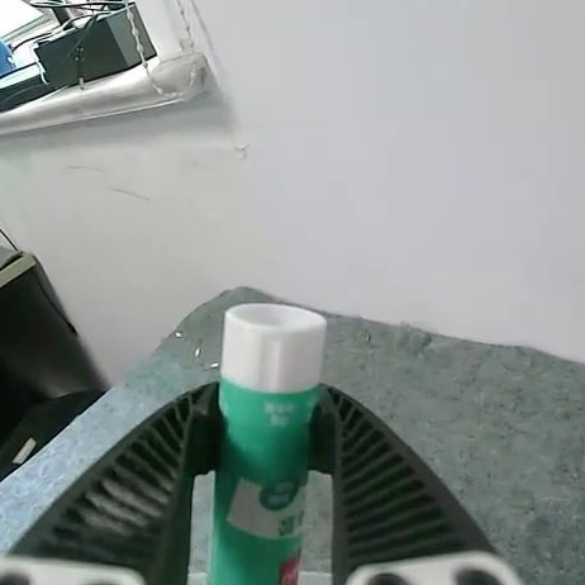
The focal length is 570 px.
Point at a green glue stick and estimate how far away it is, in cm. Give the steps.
Location: (270, 456)
Opposite edges: (223, 443), (308, 450)
Apparent size = √((308 − 223)² + (450 − 443)²) = 85 px
Actual size ≈ 1.8 cm
Depth = focal length × actual size ÷ apparent size = 570 × 1.8 ÷ 85 = 12.1 cm
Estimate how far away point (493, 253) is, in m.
0.476
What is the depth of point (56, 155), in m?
0.841
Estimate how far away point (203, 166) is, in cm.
63.7
